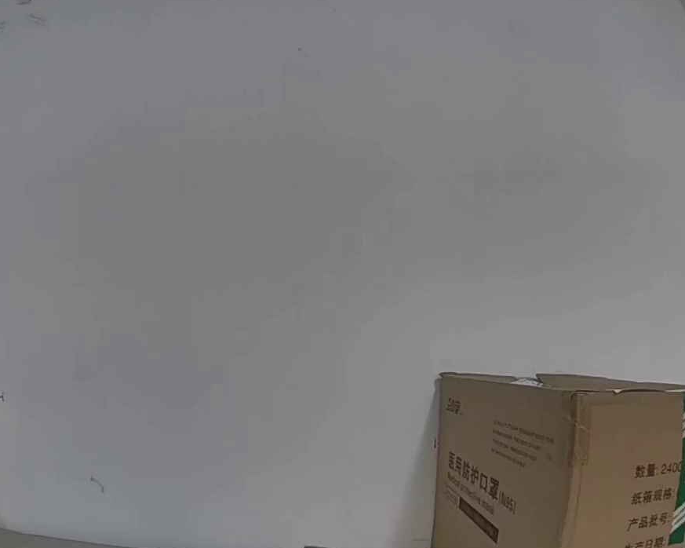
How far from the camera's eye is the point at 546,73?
136.2cm

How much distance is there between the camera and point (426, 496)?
106.9cm

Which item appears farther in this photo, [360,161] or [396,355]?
[360,161]

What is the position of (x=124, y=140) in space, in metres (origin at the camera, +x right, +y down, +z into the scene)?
(-0.614, -0.407, 1.167)

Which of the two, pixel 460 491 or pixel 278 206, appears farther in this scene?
pixel 278 206

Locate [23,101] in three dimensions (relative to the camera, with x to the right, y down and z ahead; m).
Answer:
(-1.011, -0.620, 1.165)

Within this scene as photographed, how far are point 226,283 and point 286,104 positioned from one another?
543 mm

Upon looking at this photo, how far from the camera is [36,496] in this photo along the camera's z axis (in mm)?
946

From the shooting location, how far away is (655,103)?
4.640 ft

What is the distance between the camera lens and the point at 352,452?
3.514ft

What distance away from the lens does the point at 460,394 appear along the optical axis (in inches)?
38.49

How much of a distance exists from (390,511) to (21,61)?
1868mm

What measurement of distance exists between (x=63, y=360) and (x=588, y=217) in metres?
1.589

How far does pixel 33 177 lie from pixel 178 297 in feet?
2.036

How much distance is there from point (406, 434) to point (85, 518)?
920 mm

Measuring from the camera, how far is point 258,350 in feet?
3.594

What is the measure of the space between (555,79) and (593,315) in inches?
31.52

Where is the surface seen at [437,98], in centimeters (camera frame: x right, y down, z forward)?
(28.7, -53.7, 128.8)

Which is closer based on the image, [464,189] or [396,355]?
[396,355]

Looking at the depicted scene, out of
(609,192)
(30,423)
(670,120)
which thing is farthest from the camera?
(670,120)

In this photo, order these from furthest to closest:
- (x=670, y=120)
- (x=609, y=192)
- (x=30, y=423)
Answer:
1. (x=670, y=120)
2. (x=609, y=192)
3. (x=30, y=423)

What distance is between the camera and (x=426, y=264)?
118.3cm

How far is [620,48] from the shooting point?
4.741 feet
